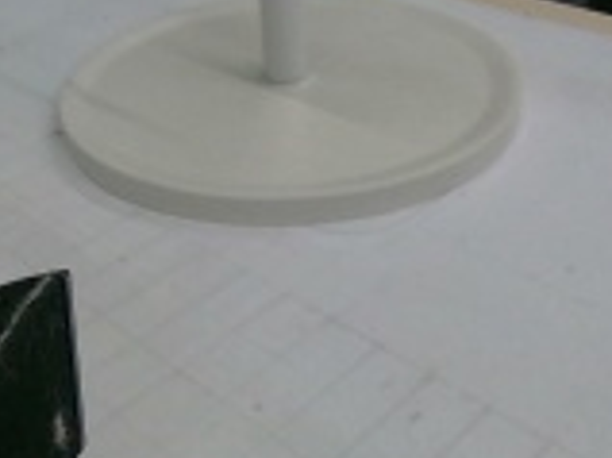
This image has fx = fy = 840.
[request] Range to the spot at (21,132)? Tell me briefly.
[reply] Around 37.8 centimetres.
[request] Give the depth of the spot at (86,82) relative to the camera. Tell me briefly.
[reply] Depth: 39.1 centimetres.
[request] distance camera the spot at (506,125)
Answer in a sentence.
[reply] The spot at (506,125) sits about 34.3 centimetres away.
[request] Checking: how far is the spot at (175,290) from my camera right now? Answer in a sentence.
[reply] I'd say 28.0 centimetres.
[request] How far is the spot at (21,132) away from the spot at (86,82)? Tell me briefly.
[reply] About 3.8 centimetres, straight-line.
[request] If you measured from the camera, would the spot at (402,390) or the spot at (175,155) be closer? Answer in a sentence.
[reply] It's the spot at (402,390).
